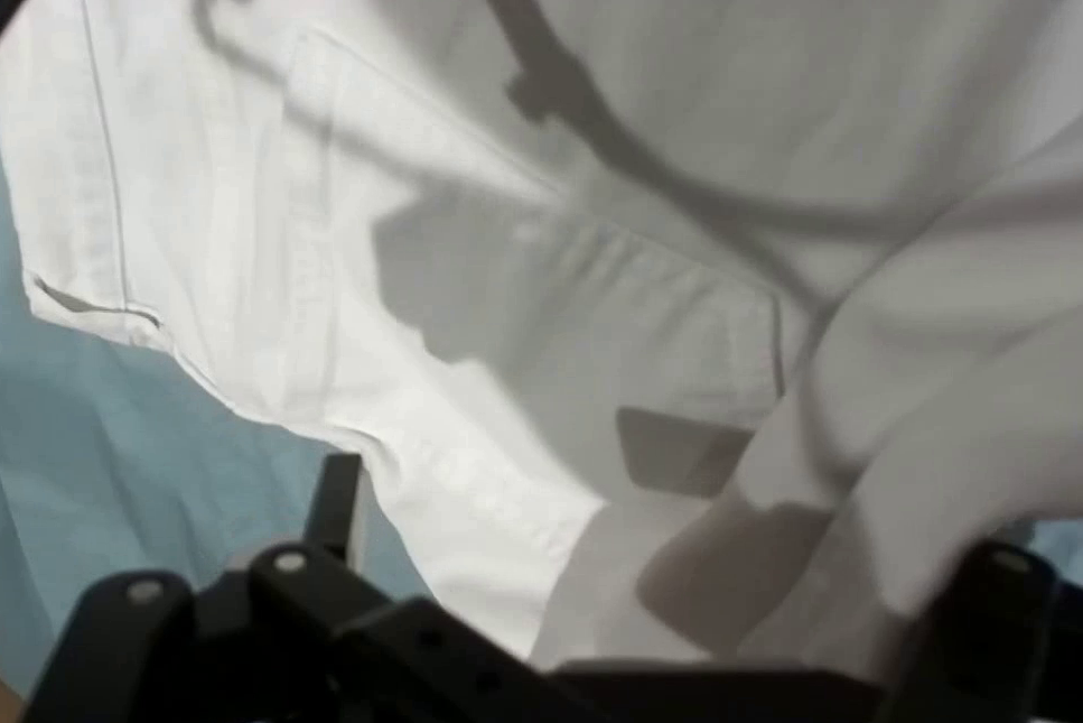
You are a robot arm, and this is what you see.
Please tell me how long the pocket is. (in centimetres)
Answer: approximately 15.6 cm
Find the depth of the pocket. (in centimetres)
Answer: approximately 25.1 cm
